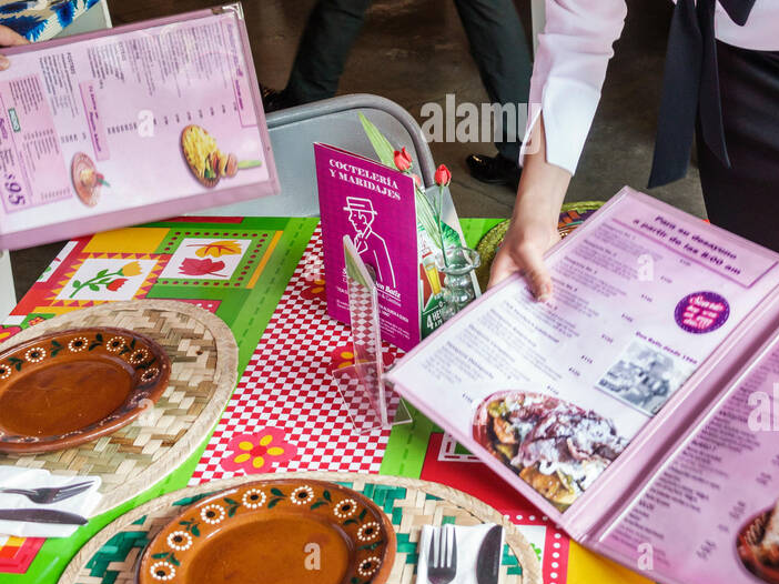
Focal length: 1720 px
Depth of the brown clay plate at pixel (264, 569) from the viewer?
[1] 6.57 meters
[2] 3.08 meters
[3] 0.68 meters
[4] 1.44 meters
[4]
what is distance of the black bow tie at pixel (695, 57) to the camera
[1] 3.96 meters
[2] 1.01 meters
[3] 2.00 meters
[3]
How far is the pink menu page at pixel (372, 235) from where the picture was taken?
[1] 1.14 meters
[2] 0.75 meters
[3] 2.59 meters
[4] 1.72 meters
[4]
Please tell me the depth of point (11, 123) as seen from the camera.
[1] 1.97 meters
[2] 4.15 meters
[3] 0.94 meters
[4] 0.44 meters
[1]
In this image, is point (74, 378) over 2.6 meters away from the camera?
[1] No
[2] Yes
[1]
So how far away from us is point (597, 436) in this picture?
[1] 1.52 meters
[2] 2.68 meters
[1]
Checking: how far is point (497, 443) from my camera right now?
[1] 3.09 meters
[2] 1.53 meters
[2]
